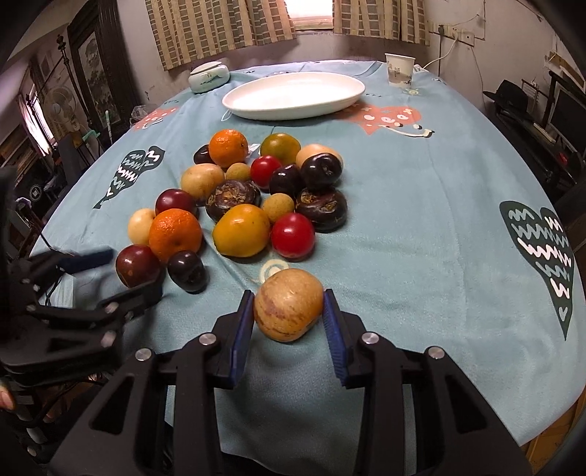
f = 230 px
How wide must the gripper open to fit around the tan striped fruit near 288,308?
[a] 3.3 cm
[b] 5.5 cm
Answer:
a
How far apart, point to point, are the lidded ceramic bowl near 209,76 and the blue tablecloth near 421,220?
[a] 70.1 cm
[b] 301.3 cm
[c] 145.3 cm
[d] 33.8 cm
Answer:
a
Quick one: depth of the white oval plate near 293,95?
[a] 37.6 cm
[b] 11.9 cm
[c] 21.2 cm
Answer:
a
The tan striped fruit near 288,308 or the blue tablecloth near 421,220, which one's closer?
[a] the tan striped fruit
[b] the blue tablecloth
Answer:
a
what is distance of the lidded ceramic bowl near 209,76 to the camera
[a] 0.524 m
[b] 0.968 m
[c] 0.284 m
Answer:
a
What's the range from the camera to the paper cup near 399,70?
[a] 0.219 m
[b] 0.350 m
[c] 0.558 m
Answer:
b
